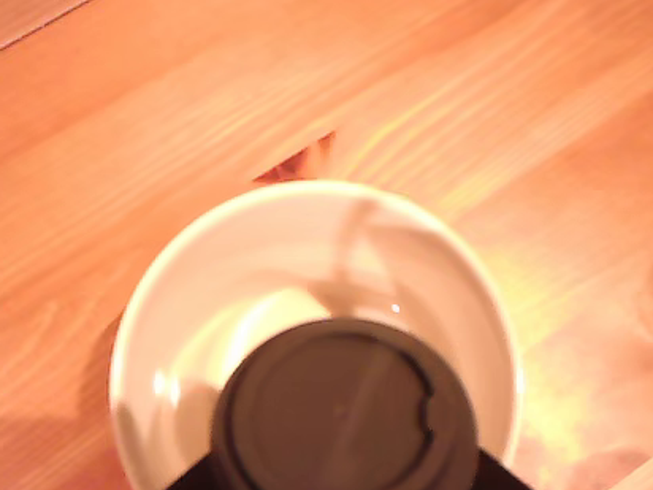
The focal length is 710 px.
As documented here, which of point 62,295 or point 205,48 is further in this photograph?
point 205,48

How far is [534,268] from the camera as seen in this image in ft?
0.759

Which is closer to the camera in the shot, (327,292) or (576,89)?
(327,292)

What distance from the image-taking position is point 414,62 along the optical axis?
0.247m

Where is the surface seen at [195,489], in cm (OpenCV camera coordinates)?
(-1.8, 3.3, 9.5)

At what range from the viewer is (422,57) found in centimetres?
24.8

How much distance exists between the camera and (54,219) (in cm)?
22.9

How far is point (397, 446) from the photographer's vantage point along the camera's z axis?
8.7cm

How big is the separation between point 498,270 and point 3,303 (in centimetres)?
15.7

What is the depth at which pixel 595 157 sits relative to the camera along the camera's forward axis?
0.242 meters

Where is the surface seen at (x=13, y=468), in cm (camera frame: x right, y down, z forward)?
(-9.3, 6.7, 20.9)

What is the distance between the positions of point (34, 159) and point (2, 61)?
3.7 cm

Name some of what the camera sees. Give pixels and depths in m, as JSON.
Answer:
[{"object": "dark brown capsule", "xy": [343, 441], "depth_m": 0.087}, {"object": "coffee cup", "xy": [316, 386], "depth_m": 0.092}]

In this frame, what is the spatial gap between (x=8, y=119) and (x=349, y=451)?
0.196m

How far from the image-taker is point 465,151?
0.240 meters

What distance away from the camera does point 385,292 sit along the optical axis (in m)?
0.208

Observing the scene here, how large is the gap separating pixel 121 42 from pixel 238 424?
190 millimetres

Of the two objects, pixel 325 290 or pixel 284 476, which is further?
pixel 325 290
